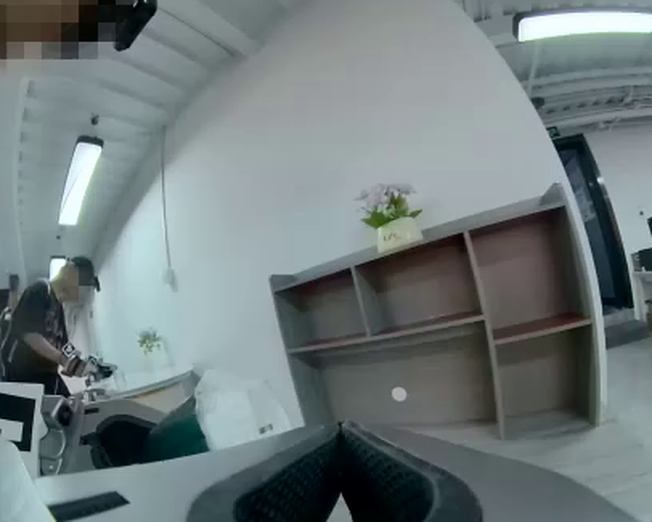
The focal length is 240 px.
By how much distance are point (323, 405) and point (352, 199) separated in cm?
76.7

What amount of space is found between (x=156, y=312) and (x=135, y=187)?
127.0cm

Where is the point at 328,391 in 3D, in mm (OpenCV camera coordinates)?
(3, 486, 826)

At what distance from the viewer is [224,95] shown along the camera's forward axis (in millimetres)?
1355

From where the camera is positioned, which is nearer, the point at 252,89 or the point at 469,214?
the point at 469,214

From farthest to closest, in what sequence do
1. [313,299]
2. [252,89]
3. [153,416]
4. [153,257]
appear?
[153,257]
[252,89]
[313,299]
[153,416]

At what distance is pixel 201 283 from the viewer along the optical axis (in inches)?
50.36

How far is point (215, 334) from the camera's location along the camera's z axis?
1.20m

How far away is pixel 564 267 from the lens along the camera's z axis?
48.4 centimetres

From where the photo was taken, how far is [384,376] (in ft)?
2.37

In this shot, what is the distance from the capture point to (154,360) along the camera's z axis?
162.2 centimetres

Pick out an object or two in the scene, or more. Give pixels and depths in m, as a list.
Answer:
- shelf (450, 323): 0.545 m

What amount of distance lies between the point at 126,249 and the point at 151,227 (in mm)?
680

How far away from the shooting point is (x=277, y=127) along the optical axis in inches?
42.35

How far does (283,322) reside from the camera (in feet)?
2.67

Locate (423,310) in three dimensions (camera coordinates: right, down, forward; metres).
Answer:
(0.293, 0.145, 0.684)

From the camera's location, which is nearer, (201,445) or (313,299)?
(201,445)

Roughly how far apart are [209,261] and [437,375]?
1190 mm
